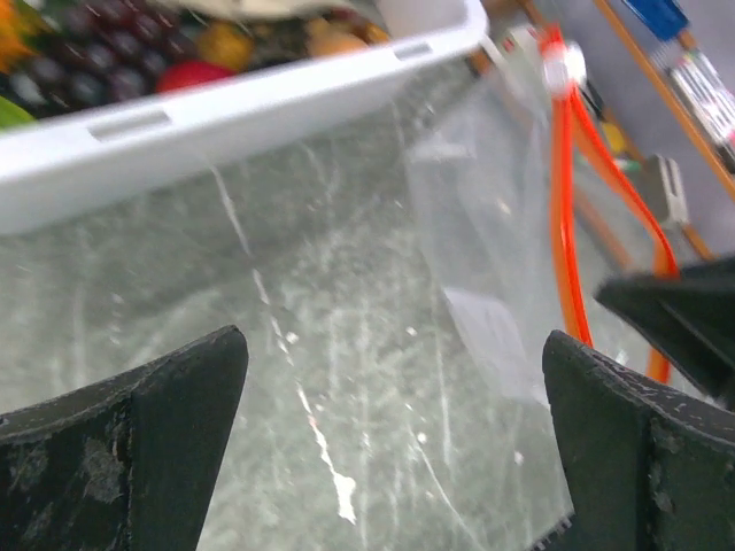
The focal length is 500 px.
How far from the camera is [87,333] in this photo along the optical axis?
355mm

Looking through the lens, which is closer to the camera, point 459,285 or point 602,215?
point 459,285

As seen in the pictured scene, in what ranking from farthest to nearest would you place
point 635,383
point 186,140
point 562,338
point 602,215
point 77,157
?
1. point 602,215
2. point 186,140
3. point 77,157
4. point 562,338
5. point 635,383

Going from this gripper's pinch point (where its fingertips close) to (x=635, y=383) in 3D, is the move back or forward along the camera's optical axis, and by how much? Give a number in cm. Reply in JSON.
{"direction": "back", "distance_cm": 5.6}

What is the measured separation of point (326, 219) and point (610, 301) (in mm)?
270

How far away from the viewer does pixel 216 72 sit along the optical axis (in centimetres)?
38.6

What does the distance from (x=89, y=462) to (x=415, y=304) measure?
399 millimetres

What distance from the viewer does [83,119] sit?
252 mm

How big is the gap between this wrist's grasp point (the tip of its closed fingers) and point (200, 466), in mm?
61

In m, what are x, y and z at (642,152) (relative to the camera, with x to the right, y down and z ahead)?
(0.429, -0.193, 0.734)

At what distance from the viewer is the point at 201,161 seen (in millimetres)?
391

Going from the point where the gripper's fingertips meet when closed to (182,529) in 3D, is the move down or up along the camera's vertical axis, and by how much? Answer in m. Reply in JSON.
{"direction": "down", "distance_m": 0.037}

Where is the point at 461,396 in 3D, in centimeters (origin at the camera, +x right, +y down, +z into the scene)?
(8.8, 11.3, 45.6)

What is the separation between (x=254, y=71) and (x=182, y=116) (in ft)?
0.540

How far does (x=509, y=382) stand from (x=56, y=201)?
15.74 inches

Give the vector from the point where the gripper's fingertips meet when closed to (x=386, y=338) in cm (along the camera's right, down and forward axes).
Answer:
(1.0, 3.8, 29.6)

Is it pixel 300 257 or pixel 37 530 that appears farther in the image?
pixel 300 257

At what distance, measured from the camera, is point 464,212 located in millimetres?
531

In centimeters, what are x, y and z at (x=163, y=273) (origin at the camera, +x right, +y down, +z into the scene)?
(-15.2, -0.1, 38.8)

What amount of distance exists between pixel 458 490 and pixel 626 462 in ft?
1.234

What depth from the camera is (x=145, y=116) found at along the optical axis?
0.872 ft

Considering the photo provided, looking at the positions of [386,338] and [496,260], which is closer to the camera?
[386,338]

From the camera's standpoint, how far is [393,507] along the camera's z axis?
15.64 inches

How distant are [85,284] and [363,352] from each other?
0.702ft

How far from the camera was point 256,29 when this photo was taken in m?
0.412

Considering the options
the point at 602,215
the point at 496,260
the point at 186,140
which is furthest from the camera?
the point at 602,215

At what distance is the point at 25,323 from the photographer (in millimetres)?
343
